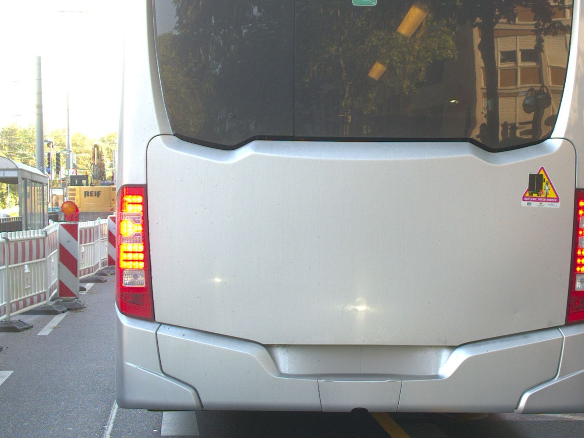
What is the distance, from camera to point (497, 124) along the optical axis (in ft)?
20.5

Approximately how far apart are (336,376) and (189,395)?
2.45 ft

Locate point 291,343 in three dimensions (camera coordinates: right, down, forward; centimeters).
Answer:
(0, 62, 626)

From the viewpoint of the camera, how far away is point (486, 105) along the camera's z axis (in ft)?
20.5

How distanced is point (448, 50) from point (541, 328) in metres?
1.46

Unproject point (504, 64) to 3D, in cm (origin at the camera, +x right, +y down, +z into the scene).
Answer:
(106, -77, 628)

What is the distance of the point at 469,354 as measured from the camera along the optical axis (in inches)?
247

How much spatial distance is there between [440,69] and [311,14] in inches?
27.6

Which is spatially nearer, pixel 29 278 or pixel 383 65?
pixel 383 65

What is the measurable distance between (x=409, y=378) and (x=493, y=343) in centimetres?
45

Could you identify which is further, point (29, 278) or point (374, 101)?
point (29, 278)

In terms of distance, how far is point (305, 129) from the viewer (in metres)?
6.29

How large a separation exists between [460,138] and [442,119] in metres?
0.13

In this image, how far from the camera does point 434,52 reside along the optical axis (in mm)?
6228

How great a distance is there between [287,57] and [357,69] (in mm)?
359

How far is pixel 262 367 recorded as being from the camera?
630cm

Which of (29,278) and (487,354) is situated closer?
(487,354)

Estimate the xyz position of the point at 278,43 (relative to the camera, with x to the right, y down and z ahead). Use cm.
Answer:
(-7, -87, 628)

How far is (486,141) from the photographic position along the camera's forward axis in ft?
20.6

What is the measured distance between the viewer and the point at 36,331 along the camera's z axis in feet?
46.9

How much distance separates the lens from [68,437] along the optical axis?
7.87 metres
